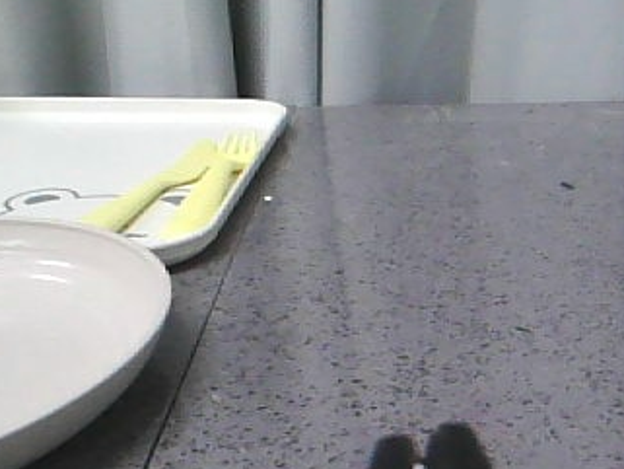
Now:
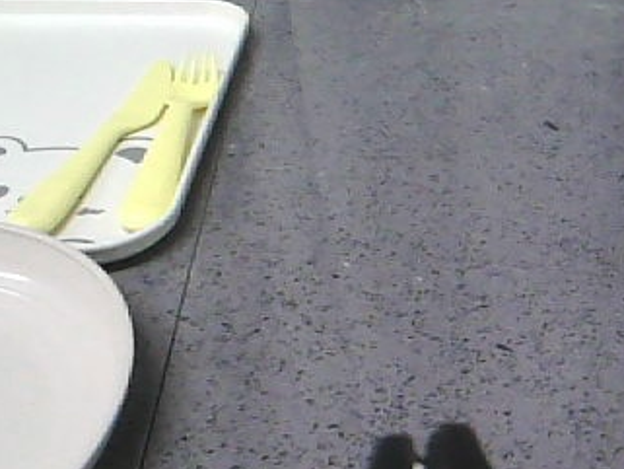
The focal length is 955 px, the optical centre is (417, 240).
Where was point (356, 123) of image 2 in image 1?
[384, 183]
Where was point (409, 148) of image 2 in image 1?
[433, 200]
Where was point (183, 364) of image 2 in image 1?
[215, 339]
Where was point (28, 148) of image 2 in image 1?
[79, 196]
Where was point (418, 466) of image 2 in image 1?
on the gripper
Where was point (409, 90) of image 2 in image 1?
[433, 163]
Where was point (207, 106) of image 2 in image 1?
[244, 168]
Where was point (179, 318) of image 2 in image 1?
[213, 308]
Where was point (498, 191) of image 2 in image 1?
[517, 227]
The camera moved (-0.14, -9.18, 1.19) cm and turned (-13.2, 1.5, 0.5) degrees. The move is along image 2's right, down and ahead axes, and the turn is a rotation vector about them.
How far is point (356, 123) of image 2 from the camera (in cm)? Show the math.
Same point in image 1: (384, 183)
Lens distortion: small
With the camera's turn undone = (384, 183) rotated by (13.2, -1.5, -0.5) degrees = (355, -45)
Shift in y = -45 - 123 = -168 px
Pixels from centre = -45 - 240 = -285 px
Depth = (focal length * move down - pixels from centre * move ahead) / shift = (955 * (-9.18) - (-285) * 1.19) / (-168) = (-8766.9 - (-339.15)) / (-168) = -8427.75 / (-168) = 50.2 cm
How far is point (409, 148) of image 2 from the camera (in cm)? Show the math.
Same point in image 1: (433, 200)
Lens distortion: small
With the camera's turn undone = (433, 200) rotated by (13.2, -1.5, -0.5) degrees = (407, -27)
Shift in y = -27 - 148 = -175 px
Pixels from centre = -27 - 240 = -267 px
Depth = (focal length * move down - pixels from centre * move ahead) / shift = (955 * (-9.18) - (-267) * 1.19) / (-175) = (-8766.9 - (-317.73)) / (-175) = -8449.17 / (-175) = 48.3 cm
